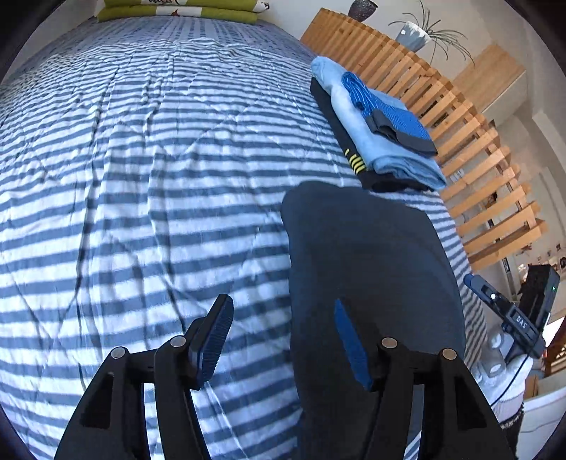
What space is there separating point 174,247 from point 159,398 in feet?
0.399

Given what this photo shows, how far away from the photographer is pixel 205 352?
7.0cm

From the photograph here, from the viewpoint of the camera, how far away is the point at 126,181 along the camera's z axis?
0.145 m

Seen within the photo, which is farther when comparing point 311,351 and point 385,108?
point 385,108

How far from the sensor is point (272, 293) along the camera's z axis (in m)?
0.167

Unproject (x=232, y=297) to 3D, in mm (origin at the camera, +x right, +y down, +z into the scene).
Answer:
(-38, 42, 152)

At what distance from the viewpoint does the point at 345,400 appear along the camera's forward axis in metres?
0.118

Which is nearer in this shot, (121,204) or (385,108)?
(121,204)

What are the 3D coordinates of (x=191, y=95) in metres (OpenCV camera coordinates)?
(-0.118, -0.183, 0.211)

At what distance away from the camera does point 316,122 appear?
29.9cm

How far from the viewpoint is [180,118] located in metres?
0.188

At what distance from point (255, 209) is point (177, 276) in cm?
9.0

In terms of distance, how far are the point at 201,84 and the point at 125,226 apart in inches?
9.01

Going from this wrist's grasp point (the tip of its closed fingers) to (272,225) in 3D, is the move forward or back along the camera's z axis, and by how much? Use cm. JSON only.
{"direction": "forward", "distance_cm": 6.3}

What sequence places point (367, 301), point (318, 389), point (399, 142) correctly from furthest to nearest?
point (399, 142), point (367, 301), point (318, 389)

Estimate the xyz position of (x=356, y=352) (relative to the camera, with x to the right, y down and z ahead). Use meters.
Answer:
(0.029, 0.046, 0.077)

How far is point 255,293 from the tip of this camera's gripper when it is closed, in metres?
0.038

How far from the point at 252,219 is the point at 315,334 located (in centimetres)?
10.7

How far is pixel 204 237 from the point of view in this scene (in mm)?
160

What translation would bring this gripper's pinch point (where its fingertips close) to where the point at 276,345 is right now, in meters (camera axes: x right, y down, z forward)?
(-0.005, 0.044, 0.019)

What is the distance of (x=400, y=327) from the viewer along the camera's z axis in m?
0.161

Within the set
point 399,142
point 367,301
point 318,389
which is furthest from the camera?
point 399,142

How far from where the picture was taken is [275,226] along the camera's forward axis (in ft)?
0.636

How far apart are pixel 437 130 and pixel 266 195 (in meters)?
0.582

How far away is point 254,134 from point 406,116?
0.313 meters

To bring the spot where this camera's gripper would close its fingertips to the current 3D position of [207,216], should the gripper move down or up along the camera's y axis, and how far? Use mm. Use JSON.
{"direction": "up", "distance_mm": 54}

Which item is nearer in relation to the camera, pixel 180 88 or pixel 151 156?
pixel 151 156
